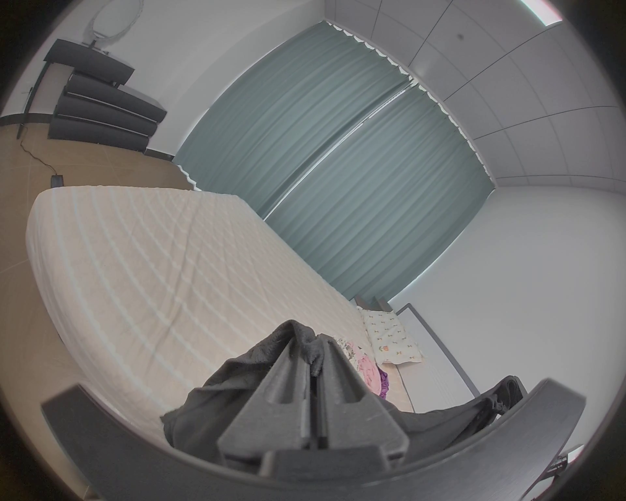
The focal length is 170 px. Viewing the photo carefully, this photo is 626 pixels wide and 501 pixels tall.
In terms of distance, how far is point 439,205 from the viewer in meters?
1.68

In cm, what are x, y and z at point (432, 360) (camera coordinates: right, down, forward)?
(91.7, 84.1, 98.3)

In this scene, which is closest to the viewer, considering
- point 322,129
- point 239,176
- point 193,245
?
point 193,245

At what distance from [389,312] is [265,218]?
171.1cm

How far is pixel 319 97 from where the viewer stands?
147.1 centimetres

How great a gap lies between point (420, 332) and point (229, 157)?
8.765ft

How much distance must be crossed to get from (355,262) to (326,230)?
507 millimetres

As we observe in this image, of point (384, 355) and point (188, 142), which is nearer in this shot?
point (384, 355)

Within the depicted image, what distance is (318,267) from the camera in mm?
1946

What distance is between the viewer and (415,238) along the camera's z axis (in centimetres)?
180.0

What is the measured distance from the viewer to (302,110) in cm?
152.1

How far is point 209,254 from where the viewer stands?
0.64 m

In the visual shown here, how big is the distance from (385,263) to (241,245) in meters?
1.61

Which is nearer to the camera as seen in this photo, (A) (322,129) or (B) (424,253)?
(A) (322,129)

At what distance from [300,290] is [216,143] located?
76.75 inches

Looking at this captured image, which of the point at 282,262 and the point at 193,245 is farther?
the point at 282,262

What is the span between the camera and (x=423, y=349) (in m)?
1.12

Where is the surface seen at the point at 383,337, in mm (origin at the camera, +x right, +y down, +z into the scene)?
(601, 731, 1263)

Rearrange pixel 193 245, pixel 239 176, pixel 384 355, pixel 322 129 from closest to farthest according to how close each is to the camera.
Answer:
pixel 193 245, pixel 384 355, pixel 322 129, pixel 239 176

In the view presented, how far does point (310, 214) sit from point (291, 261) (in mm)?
676

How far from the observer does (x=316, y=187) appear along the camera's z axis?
1.73 metres

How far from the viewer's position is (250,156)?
65.81 inches

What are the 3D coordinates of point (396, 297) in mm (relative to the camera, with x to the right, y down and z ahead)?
(1046, 591, 1930)
